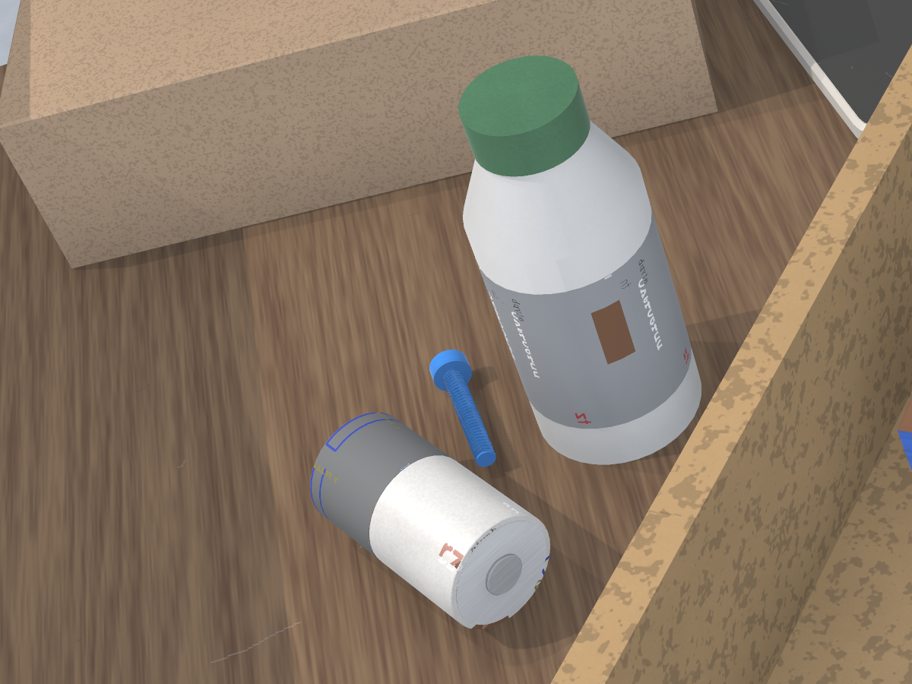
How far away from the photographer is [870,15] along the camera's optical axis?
64.2 centimetres

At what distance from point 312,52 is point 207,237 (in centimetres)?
8.3

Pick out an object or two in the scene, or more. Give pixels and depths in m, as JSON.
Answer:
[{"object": "battery", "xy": [430, 520], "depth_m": 0.513}, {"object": "bottle", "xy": [574, 267], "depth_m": 0.501}]

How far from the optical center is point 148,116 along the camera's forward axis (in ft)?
2.086

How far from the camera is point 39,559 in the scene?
58.8 centimetres

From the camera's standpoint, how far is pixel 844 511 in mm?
510

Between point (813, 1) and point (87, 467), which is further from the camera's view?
point (813, 1)

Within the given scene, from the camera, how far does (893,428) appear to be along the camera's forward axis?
53.0cm

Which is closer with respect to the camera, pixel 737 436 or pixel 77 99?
pixel 737 436

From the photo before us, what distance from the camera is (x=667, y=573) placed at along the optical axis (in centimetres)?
42.6

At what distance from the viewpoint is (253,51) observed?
62.6 centimetres

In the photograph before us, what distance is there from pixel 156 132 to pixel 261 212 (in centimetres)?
4.6

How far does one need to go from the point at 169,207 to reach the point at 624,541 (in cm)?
21.2

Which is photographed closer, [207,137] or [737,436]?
[737,436]

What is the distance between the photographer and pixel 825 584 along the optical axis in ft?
1.644

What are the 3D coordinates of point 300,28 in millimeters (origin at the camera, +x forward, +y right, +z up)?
(628, -48, 97)

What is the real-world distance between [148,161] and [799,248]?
24.8cm

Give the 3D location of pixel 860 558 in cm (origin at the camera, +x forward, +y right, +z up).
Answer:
(50.3, 10.0, -5.4)
